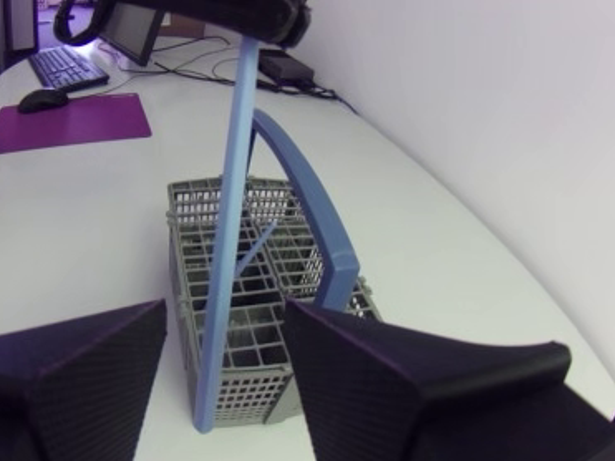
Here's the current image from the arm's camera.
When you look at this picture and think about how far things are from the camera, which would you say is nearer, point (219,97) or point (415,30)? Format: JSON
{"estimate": "point (415,30)"}

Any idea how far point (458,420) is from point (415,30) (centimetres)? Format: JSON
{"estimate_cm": 89.6}

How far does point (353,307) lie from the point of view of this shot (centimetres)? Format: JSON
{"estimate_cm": 29.9}

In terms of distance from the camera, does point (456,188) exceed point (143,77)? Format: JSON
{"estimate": false}

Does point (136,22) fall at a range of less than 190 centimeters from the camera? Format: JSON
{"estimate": true}

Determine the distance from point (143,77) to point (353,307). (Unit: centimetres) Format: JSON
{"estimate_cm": 93.3}

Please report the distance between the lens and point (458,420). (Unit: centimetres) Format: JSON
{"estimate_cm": 4.8}

